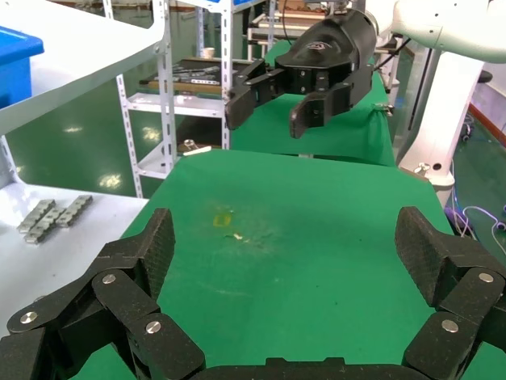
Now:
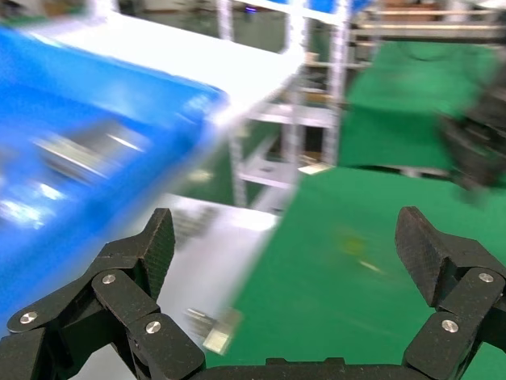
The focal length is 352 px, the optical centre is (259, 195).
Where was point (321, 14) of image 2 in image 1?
[208, 3]
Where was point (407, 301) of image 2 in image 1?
[269, 265]
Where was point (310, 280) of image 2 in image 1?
[175, 254]
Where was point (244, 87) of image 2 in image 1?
[95, 54]
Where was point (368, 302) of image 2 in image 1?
[231, 270]
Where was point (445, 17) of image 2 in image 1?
hidden
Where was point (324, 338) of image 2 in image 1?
[182, 307]
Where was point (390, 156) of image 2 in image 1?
[279, 144]
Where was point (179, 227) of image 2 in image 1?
[45, 217]
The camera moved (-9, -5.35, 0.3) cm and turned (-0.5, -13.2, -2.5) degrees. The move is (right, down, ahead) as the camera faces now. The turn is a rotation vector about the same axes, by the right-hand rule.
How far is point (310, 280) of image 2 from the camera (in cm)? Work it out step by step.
In image 1: (175, 254)
Lens distortion: small
Corrected for the turn = (175, 254) rotated by (0.5, 13.2, 2.5) degrees = (255, 247)
Parallax in x = 255 − 310 = -55 px
Pixels from centre = 255 − 259 = -4 px
Depth = (focal length × move right − pixels from centre × move ahead) / parallax = (352 × (-9) − (-4) × 0.3) / (-55) = (-3168 − (-1.2)) / (-55) = -3166.8 / (-55) = 57.6 cm
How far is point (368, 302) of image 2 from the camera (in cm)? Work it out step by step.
In image 1: (231, 270)
Lens distortion: small
Corrected for the turn = (231, 270) rotated by (0.5, 13.2, 2.5) degrees = (309, 268)
Parallax in x = 309 − 368 = -59 px
Pixels from centre = 309 − 259 = 50 px
Depth = (focal length × move right − pixels from centre × move ahead) / parallax = (352 × (-9) − 50 × 0.3) / (-59) = (-3168 − 15) / (-59) = -3183 / (-59) = 53.9 cm
